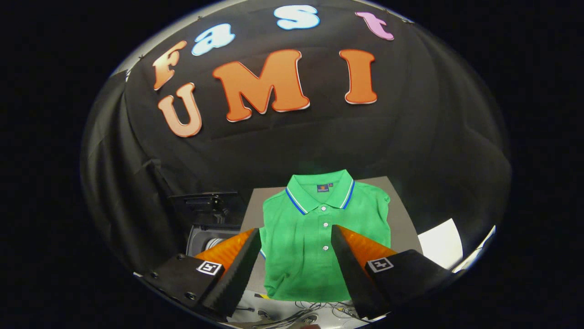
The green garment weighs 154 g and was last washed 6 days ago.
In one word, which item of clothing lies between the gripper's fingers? Shirt
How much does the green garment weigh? The green garment weighs 154 g.
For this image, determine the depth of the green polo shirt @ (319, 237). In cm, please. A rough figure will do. ~27 centimeters
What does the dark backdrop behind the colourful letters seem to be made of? It seems to be made of black fabric.
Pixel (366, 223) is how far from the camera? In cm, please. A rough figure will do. ~28 centimeters
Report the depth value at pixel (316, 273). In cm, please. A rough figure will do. ~20 centimeters
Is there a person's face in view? No, there isn't.
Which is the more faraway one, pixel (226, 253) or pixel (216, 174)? Pixel (216, 174)
